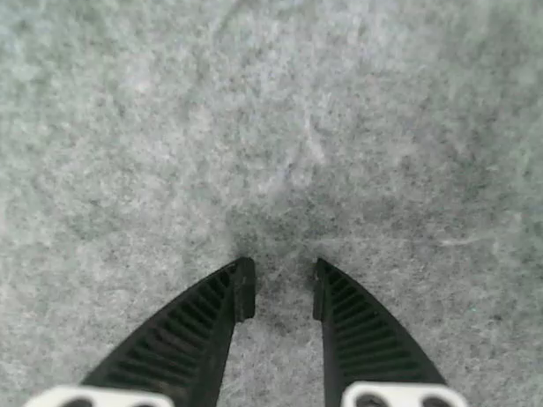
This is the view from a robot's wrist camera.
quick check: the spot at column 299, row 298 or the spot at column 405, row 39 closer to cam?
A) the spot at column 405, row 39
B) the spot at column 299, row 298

A

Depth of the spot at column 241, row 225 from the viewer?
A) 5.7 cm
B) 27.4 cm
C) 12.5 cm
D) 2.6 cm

C

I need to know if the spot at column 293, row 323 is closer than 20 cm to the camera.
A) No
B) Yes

B

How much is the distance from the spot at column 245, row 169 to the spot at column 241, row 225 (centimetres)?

1.8 cm.

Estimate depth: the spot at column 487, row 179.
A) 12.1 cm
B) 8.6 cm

A

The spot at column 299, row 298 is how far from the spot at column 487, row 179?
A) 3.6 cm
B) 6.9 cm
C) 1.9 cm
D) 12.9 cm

B

